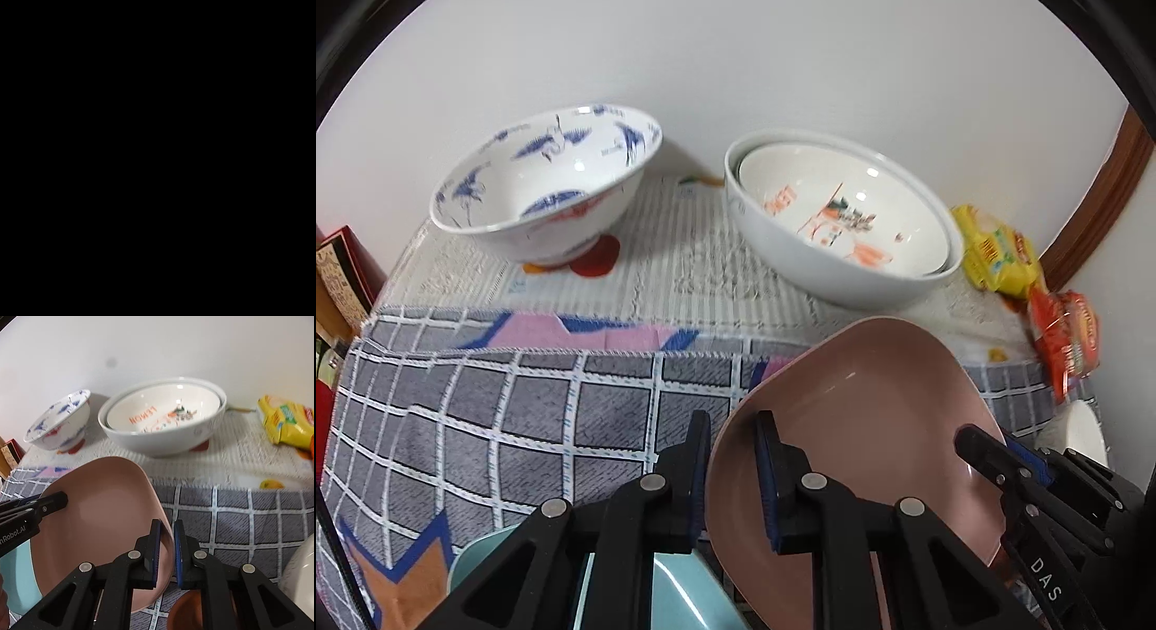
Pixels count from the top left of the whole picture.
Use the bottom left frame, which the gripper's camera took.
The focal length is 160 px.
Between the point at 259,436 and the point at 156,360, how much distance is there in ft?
0.80

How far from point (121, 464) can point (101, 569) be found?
3.98 inches

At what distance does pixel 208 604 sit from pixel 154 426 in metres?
0.26

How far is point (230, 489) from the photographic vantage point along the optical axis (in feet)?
0.54

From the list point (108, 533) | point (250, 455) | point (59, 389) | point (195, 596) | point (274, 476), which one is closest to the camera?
point (195, 596)

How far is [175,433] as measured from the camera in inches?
6.43

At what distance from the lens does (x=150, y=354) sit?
0.823 feet

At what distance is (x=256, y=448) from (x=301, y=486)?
0.09m

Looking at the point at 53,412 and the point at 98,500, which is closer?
the point at 98,500

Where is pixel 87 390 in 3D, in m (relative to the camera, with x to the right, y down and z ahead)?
(-0.159, -0.187, 0.298)

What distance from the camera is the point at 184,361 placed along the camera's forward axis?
25.2 centimetres

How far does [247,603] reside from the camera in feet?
0.13

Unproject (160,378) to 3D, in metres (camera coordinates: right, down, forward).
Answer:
(0.005, -0.200, 0.289)

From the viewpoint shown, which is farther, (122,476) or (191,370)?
(191,370)

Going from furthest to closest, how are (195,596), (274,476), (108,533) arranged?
(274,476) > (108,533) > (195,596)

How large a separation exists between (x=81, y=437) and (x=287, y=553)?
16.16 inches

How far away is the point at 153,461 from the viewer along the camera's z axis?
227mm

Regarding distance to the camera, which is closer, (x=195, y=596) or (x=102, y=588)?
(x=102, y=588)

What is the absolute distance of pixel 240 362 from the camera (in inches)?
8.71

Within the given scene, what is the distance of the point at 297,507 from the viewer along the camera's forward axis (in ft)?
0.43

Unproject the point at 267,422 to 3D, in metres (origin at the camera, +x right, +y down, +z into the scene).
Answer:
(0.186, -0.090, 0.210)

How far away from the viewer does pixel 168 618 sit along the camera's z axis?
0.08 meters

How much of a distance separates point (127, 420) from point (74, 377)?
214mm
